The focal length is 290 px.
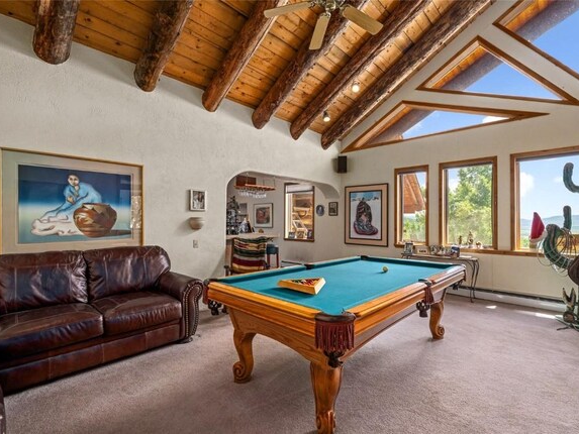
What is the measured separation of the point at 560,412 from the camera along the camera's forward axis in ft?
6.57

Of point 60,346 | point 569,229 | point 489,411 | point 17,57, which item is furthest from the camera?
point 569,229

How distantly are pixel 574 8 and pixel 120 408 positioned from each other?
281 inches

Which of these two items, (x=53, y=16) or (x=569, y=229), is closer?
(x=53, y=16)

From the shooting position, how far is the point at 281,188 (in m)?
8.55

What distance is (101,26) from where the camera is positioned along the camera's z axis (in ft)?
10.8

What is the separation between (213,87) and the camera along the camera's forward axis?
422 centimetres

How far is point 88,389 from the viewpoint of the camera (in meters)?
2.38

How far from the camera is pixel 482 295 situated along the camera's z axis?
4906 millimetres

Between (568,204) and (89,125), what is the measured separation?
6540 millimetres

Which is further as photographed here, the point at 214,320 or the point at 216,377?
the point at 214,320

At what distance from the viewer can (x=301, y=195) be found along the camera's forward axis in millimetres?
8181

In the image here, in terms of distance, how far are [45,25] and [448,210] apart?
20.0 feet

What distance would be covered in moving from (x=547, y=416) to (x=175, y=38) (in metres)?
4.67

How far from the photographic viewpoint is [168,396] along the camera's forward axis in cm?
227

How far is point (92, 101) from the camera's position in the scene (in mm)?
3489

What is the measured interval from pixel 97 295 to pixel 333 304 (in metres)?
2.66

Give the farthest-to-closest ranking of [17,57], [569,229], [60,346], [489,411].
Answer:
[569,229], [17,57], [60,346], [489,411]

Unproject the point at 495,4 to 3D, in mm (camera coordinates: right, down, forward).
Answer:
(3267, -3369, 4543)

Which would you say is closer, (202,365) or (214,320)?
(202,365)

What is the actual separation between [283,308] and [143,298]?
2064 mm

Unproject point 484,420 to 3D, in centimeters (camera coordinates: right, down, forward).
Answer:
(131, 137, 193)

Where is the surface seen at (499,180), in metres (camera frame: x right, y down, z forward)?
(3.50, -0.61, 4.77)
